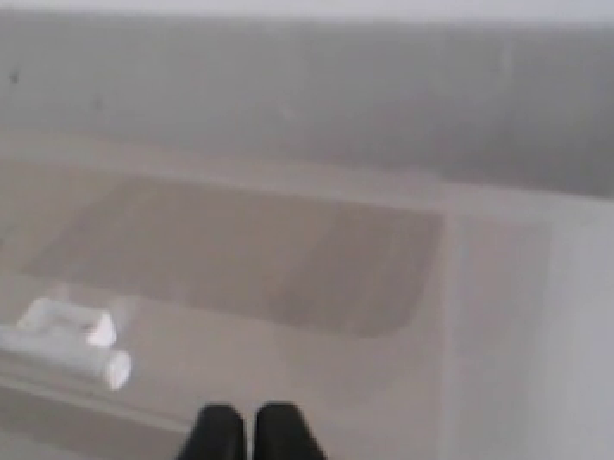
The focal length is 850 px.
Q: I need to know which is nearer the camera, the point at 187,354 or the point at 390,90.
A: the point at 390,90
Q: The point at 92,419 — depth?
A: about 156 mm
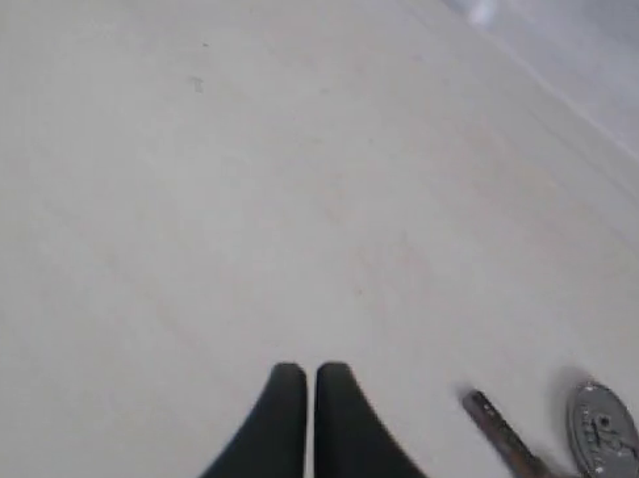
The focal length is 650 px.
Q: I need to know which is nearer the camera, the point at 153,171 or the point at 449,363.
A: the point at 449,363
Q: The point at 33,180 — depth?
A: about 295 mm
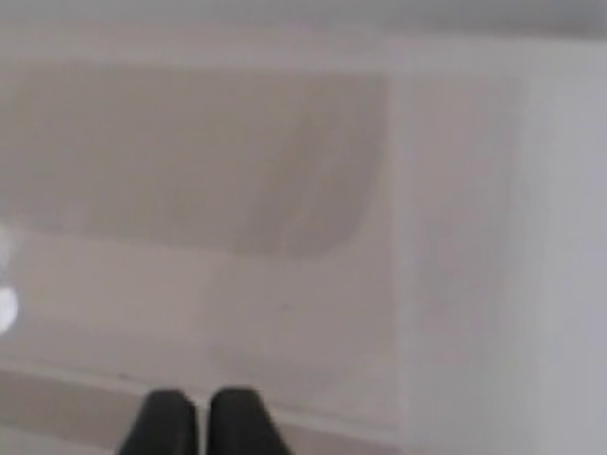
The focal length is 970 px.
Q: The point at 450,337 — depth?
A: about 113 mm
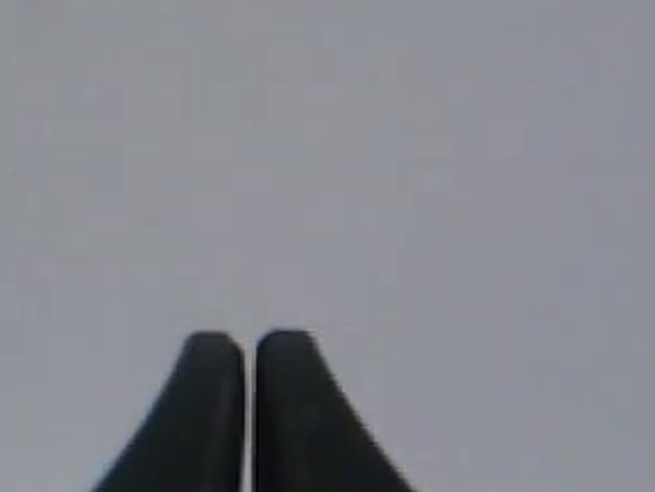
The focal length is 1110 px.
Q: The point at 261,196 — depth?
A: about 631 mm
